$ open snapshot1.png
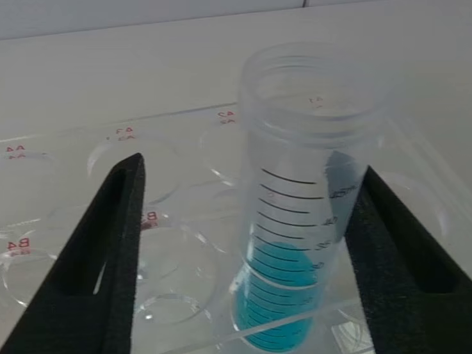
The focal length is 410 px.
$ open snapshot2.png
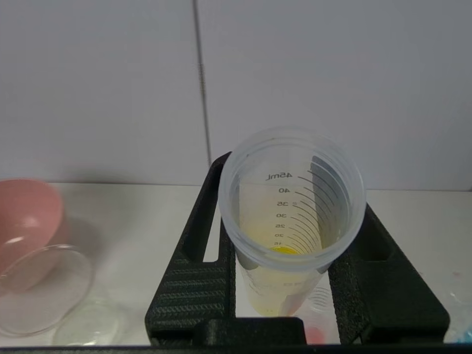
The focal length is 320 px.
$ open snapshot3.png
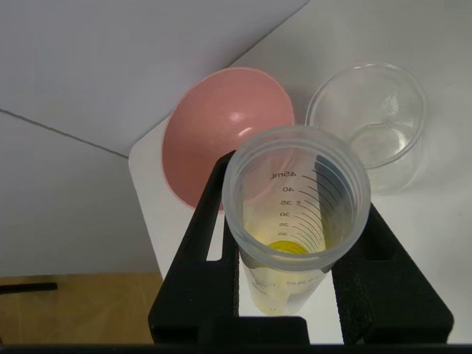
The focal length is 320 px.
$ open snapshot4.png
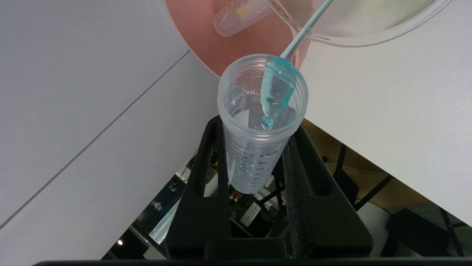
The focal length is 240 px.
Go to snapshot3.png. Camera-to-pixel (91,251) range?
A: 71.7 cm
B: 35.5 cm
A
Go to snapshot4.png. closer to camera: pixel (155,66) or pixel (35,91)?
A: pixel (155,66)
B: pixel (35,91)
B
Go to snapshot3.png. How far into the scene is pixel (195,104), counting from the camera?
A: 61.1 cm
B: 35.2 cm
B
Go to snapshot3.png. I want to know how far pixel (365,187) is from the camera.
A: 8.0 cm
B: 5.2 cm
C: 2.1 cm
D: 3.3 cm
A
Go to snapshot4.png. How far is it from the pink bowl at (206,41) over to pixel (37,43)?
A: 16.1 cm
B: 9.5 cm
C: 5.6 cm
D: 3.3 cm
A
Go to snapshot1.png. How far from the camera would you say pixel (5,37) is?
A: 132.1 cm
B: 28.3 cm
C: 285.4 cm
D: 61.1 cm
B
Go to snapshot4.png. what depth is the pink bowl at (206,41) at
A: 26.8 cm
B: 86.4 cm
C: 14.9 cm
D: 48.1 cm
A
